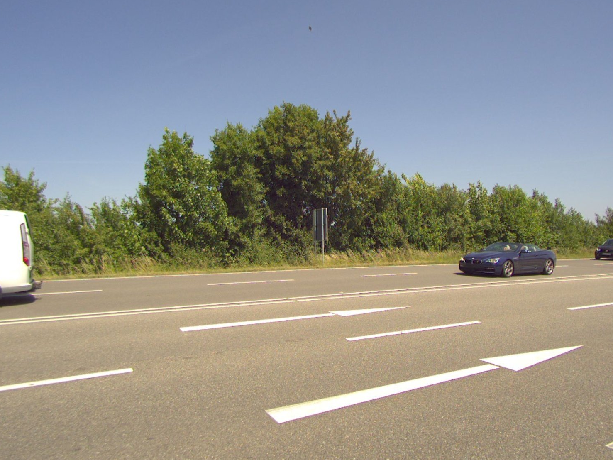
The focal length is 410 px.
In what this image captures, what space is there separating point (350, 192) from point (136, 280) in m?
14.8

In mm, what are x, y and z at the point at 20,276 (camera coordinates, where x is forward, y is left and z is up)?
(8274, 5953, -931)

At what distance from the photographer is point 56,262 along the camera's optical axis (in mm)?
8651

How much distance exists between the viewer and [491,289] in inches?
457

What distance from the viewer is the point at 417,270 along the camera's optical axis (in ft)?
55.9

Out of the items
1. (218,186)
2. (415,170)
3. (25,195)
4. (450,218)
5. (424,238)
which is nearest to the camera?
(25,195)

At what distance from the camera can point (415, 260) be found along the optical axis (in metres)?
23.3

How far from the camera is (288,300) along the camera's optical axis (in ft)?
30.2

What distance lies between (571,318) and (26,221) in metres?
11.0

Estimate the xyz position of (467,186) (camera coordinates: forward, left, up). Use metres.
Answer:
(33.52, -12.91, 3.36)

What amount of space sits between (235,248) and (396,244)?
1151 centimetres

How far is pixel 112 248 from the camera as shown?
19.9 meters

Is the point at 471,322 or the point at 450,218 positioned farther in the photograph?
the point at 450,218

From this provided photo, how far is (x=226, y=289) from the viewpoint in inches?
428

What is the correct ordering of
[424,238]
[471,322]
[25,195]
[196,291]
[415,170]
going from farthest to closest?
[415,170] → [424,238] → [25,195] → [196,291] → [471,322]

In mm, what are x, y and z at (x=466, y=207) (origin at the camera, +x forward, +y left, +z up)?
(32170, -12330, 1655)

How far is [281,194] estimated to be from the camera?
23.6m

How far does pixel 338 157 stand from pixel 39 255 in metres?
17.6

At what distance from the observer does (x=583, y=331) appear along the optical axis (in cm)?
664

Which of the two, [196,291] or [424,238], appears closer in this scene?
[196,291]

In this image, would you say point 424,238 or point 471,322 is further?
point 424,238

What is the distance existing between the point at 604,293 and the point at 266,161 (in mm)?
17472

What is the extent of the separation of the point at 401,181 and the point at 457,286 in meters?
24.2
